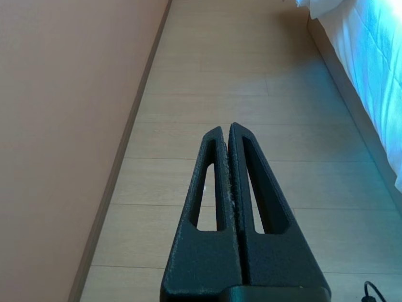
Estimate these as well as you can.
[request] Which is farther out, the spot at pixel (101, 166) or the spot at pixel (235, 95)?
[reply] The spot at pixel (235, 95)
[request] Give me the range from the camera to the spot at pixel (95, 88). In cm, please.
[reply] Around 84.7 centimetres
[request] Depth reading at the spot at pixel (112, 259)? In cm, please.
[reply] Around 81.8 centimetres
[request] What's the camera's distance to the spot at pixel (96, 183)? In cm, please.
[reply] Around 86.3 centimetres
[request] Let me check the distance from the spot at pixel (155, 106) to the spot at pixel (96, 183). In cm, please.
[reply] Around 50.4 centimetres
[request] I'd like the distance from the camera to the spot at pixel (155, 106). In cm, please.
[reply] Around 127.4 centimetres
